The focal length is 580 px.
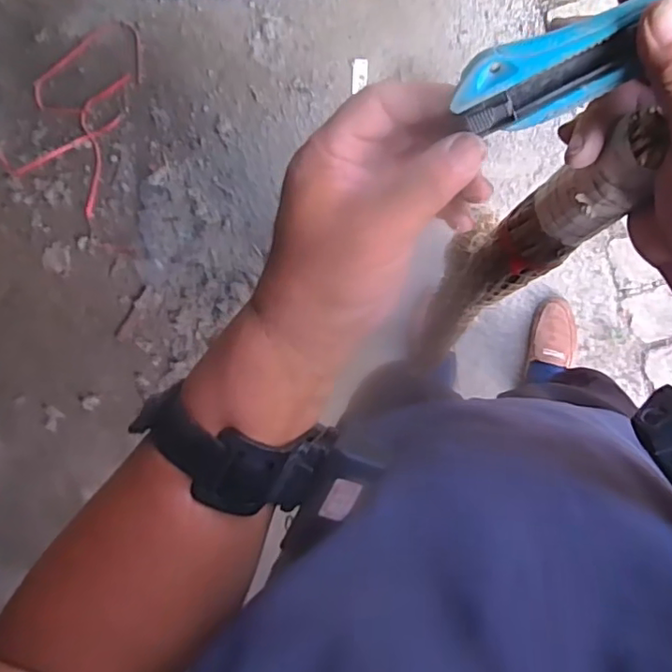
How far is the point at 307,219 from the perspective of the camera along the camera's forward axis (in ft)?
0.823

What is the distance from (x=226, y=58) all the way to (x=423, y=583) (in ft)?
4.097

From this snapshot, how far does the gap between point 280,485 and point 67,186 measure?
4.148 feet

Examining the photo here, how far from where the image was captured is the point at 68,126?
4.394 ft

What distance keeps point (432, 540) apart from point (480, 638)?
57 mm

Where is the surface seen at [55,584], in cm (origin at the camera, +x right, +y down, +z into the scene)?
(-11.9, 10.5, 30.5)

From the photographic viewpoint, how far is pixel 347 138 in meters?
0.252

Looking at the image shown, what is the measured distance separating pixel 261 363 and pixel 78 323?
1.296 meters

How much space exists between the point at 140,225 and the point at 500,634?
50.37 inches

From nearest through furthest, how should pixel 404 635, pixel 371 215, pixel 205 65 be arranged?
1. pixel 404 635
2. pixel 371 215
3. pixel 205 65

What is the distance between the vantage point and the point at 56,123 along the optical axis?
134.1 cm

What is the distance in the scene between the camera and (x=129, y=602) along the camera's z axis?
29.6 cm

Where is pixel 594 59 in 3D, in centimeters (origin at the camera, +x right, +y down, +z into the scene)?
(10.5, -11.2, 20.5)

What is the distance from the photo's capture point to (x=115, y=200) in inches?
53.51

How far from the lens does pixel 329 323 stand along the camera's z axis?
26.9 centimetres

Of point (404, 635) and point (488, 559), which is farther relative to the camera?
point (488, 559)

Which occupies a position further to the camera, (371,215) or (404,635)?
(371,215)

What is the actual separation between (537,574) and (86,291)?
4.456 feet

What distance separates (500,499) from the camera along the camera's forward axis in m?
0.306

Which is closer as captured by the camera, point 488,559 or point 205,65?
point 488,559

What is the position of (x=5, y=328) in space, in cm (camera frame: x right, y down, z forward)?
(-71.5, -3.7, 145.6)

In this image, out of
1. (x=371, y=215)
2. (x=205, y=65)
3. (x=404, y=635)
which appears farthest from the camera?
(x=205, y=65)

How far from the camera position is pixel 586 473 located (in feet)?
1.065
